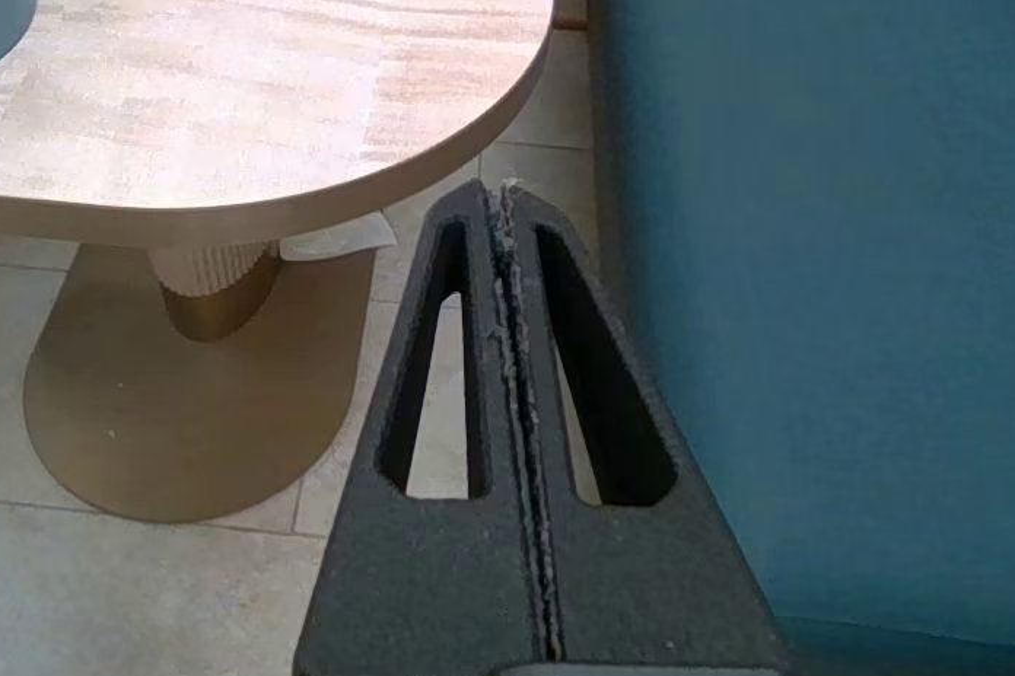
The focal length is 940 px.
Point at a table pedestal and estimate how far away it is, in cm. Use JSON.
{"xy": [191, 369], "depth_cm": 110.4}
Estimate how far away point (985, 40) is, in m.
0.85
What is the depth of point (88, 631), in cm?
92.0
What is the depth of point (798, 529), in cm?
54.6
